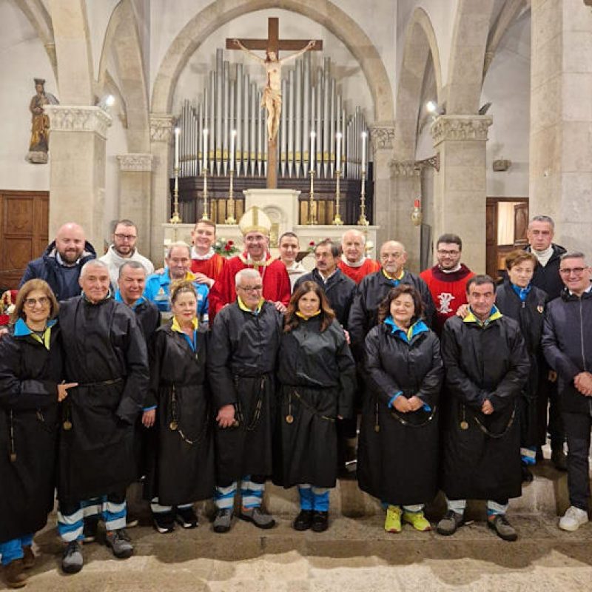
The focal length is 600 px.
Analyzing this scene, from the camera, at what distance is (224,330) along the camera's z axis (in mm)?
3467

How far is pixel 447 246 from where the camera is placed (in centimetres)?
406

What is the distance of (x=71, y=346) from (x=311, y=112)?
11.5 meters

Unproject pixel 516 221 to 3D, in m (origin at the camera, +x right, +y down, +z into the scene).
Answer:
(4.97, -1.68, 13.60)

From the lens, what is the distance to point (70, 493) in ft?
10.2

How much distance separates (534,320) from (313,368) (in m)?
1.47

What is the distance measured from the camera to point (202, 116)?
13625mm

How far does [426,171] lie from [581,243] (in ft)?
31.9

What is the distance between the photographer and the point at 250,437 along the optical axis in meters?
3.51

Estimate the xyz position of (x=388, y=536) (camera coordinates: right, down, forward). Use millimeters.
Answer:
(535, 1388, 3473)

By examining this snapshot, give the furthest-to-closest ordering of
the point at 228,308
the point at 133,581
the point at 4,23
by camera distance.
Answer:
the point at 4,23 > the point at 228,308 > the point at 133,581

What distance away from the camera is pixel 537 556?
3.25 m

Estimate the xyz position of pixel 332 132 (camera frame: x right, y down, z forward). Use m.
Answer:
(0.82, -3.67, 13.56)

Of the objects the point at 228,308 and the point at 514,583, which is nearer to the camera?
the point at 514,583

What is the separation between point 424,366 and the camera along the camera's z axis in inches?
135

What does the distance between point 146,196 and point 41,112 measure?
2800mm

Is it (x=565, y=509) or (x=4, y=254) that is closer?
(x=565, y=509)

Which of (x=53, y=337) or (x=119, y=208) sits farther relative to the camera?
(x=119, y=208)

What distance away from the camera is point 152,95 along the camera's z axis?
13.2 metres

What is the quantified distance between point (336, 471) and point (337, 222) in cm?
858

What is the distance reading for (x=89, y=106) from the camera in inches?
349

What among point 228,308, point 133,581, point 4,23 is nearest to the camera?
point 133,581

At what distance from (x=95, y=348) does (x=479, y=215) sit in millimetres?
7763
